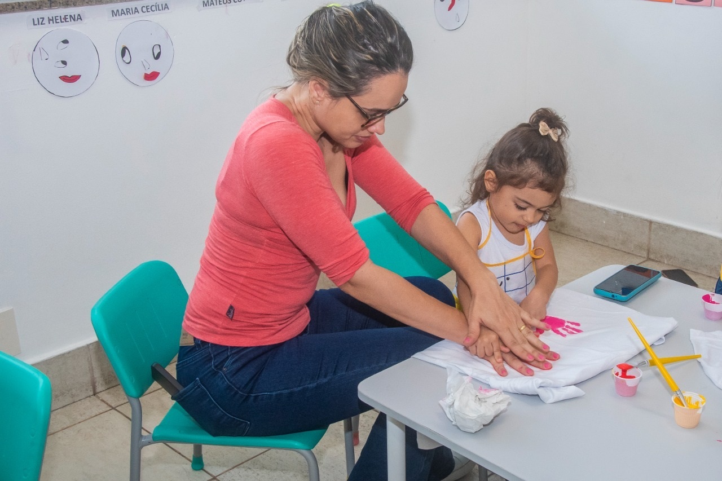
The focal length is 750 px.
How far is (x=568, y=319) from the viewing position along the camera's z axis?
1.49 meters

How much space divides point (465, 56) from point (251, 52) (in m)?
1.11

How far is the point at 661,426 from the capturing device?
44.4 inches

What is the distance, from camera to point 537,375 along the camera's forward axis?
128 centimetres

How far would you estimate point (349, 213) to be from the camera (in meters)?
1.69

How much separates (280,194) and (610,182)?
8.05 ft

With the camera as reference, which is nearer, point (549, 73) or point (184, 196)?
point (184, 196)

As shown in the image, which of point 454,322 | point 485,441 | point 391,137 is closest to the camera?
point 485,441

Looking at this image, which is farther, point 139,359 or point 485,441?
point 139,359

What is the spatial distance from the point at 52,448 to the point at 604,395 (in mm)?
1732

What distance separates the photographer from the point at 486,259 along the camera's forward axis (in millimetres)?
1891

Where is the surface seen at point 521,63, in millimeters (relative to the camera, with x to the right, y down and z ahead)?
(767, -846, 3576)

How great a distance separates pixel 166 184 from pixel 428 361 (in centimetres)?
143

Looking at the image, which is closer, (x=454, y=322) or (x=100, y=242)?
(x=454, y=322)

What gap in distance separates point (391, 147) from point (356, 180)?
131 cm

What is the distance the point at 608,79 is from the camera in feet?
10.8

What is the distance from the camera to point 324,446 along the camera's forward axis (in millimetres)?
2217

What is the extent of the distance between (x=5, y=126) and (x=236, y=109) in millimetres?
760

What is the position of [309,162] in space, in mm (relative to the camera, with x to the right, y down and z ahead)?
(-96, -144, 1388)

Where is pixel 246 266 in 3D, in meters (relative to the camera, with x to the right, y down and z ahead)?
(-0.23, 0.05, 1.52)

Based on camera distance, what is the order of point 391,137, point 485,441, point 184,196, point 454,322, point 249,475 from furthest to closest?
1. point 391,137
2. point 184,196
3. point 249,475
4. point 454,322
5. point 485,441

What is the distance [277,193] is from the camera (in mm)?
1372

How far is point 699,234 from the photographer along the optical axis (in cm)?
316
